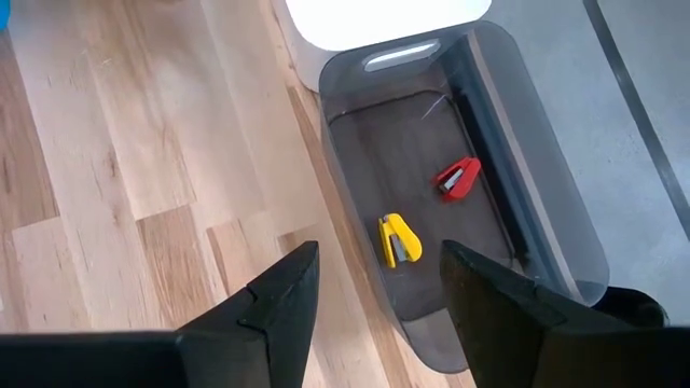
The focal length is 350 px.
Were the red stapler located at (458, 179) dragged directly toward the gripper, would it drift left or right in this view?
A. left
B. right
A

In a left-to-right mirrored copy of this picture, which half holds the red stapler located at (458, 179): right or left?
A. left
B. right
A

